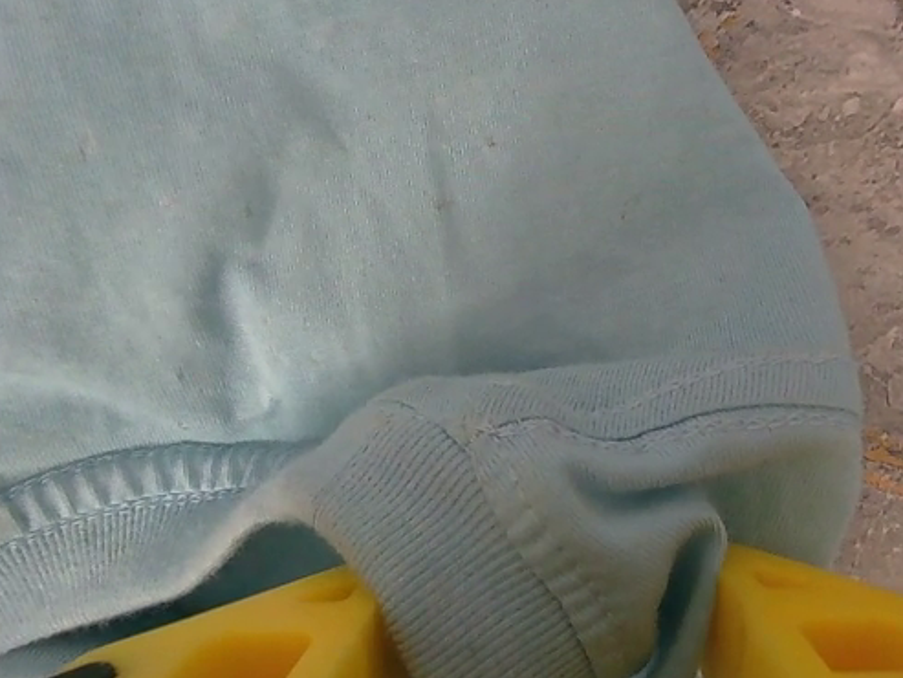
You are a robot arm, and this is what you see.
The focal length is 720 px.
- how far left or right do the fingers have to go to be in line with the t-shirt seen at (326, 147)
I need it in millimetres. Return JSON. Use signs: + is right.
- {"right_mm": -41}
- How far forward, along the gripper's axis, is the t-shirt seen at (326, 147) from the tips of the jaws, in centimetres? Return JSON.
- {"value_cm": 6.1}
